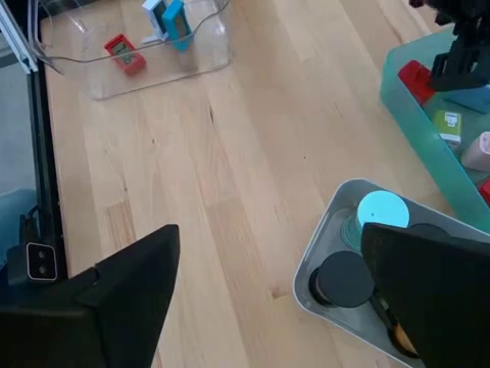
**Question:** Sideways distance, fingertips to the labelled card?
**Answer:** Roughly 228 mm right for the labelled card.

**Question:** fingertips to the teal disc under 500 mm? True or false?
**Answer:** True.

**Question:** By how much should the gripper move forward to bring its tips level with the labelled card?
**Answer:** Around 287 mm to go.

